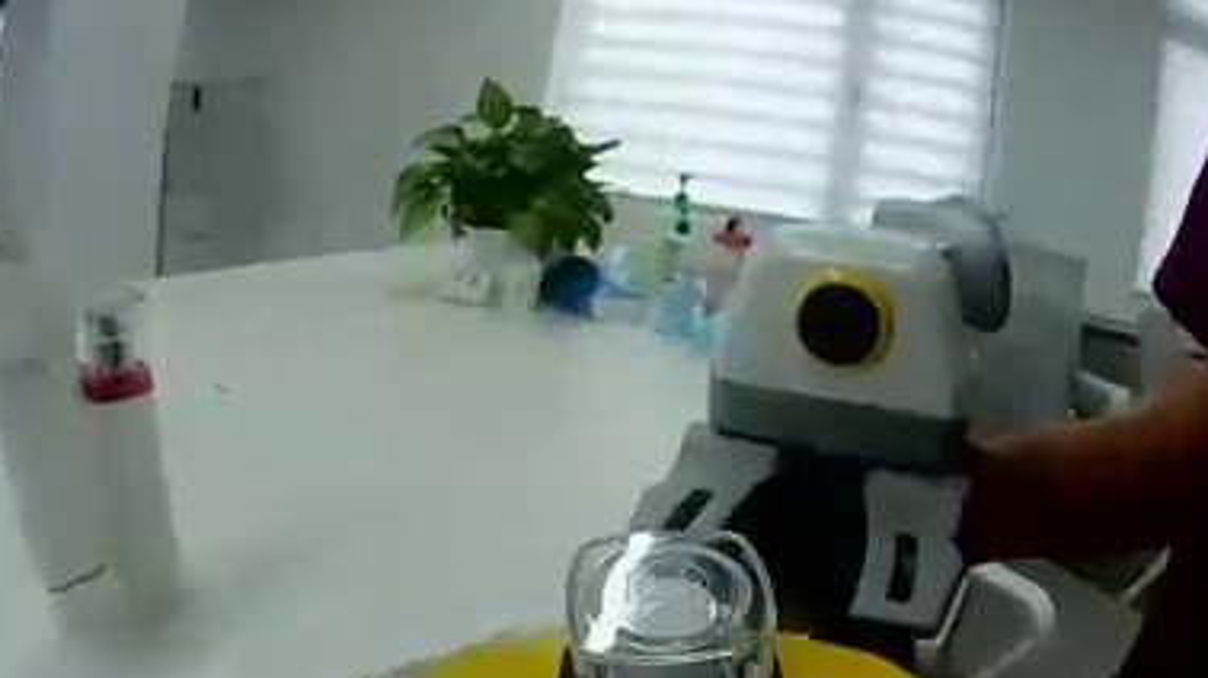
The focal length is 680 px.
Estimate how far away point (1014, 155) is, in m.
2.17
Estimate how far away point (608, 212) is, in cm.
120.4
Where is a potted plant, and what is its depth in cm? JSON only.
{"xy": [506, 177], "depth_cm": 106.5}
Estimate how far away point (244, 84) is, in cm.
283.1
